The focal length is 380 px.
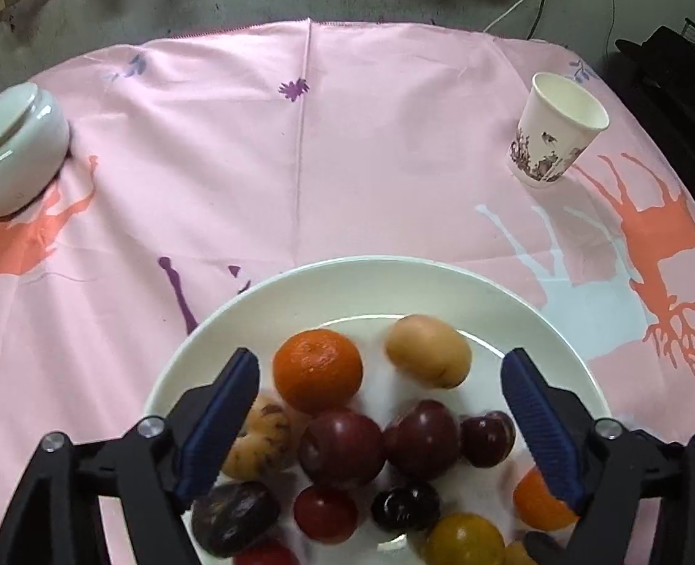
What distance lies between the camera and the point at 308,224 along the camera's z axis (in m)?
0.262

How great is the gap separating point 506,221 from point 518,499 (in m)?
0.200

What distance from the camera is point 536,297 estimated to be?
9.38 inches

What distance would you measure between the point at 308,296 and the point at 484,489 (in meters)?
0.146

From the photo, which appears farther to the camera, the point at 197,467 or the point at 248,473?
the point at 248,473

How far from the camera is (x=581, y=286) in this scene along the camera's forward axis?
9.47 inches

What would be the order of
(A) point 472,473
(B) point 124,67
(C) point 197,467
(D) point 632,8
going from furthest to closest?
1. (D) point 632,8
2. (B) point 124,67
3. (A) point 472,473
4. (C) point 197,467

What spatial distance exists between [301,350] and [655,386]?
249 millimetres

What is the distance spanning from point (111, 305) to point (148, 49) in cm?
35.3

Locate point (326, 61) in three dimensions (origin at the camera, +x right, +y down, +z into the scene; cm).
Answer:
(-2.6, -23.5, 35.3)

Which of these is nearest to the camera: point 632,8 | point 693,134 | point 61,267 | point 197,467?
point 197,467

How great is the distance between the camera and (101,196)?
0.851 feet

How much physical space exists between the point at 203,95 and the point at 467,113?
26.3 centimetres

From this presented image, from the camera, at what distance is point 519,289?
0.241 m

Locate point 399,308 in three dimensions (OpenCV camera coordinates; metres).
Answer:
(0.030, 0.015, 0.214)

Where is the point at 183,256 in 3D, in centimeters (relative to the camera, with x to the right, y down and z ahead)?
(-11.1, -1.6, 23.6)

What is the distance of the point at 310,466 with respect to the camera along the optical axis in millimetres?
150

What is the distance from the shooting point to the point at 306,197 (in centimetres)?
27.2

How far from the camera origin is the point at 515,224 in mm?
268

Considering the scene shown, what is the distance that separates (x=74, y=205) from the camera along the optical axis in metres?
0.258

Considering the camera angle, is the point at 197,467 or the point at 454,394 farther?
the point at 454,394

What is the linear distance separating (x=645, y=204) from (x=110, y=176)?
490 millimetres

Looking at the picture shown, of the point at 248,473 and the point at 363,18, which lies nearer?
the point at 248,473
